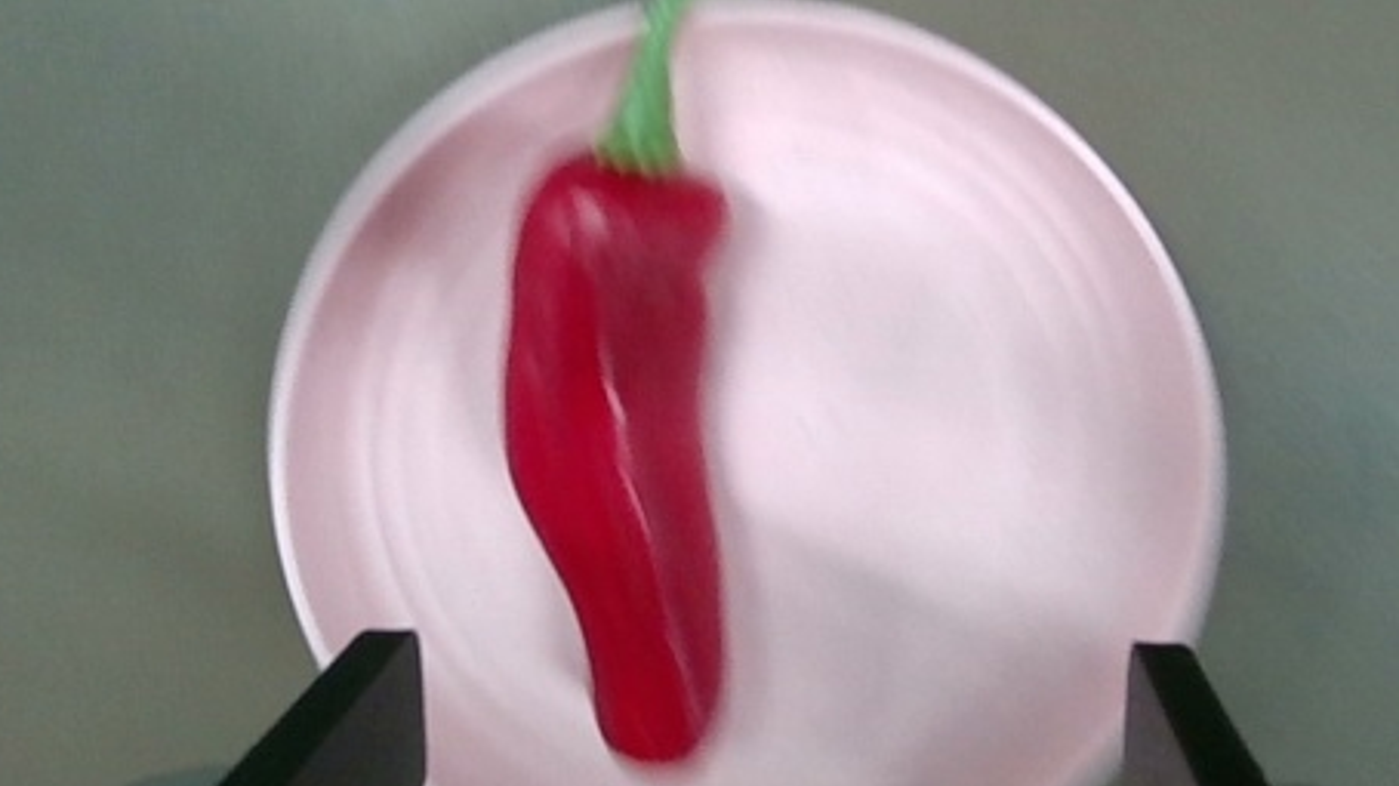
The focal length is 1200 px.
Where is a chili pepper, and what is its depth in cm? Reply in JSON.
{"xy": [617, 229], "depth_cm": 22.6}
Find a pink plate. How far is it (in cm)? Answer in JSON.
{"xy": [969, 445], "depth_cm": 26.8}
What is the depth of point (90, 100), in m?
0.260
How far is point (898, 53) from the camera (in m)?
0.238
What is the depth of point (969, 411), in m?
0.267
